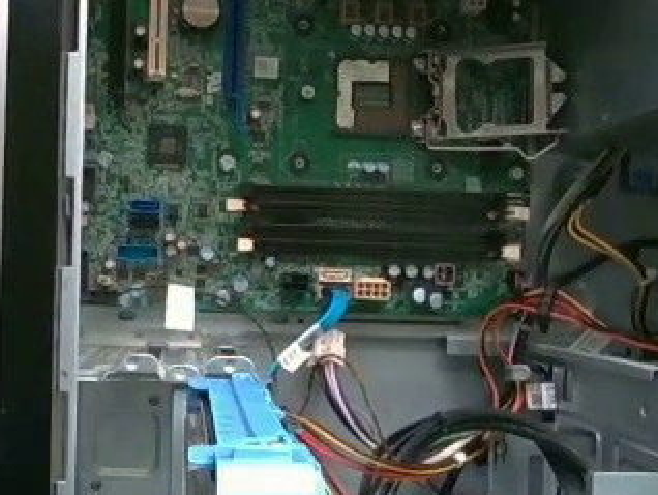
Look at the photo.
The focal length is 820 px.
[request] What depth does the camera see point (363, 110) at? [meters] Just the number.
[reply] 0.454
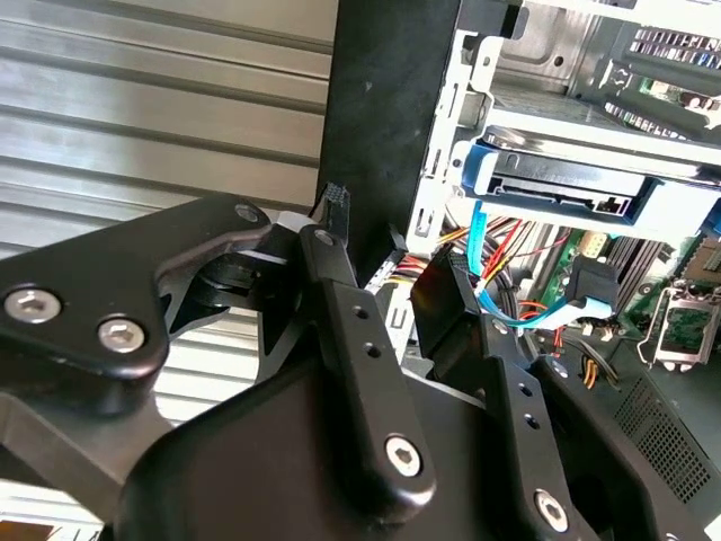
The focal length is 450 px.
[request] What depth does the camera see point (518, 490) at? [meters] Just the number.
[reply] 0.067
